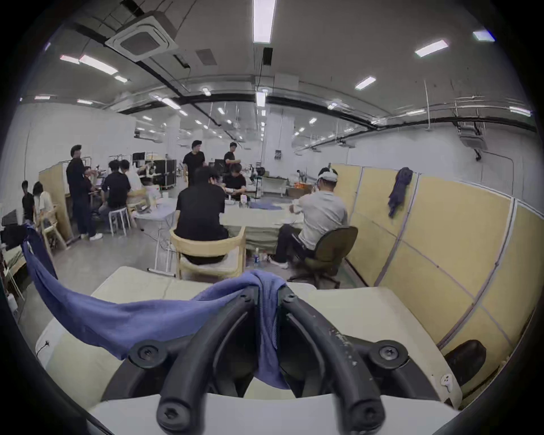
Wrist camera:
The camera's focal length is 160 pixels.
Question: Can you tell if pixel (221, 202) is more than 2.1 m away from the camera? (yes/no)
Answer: No.

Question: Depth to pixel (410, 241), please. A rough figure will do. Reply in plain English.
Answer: Approximately 1.1 m.

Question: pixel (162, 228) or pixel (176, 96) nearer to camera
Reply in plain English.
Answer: The nearer one is pixel (162, 228).

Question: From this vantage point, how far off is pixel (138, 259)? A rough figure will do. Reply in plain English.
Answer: Roughly 1.5 m.

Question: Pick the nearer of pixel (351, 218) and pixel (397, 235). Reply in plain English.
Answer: Pixel (397, 235) is closer to the camera.

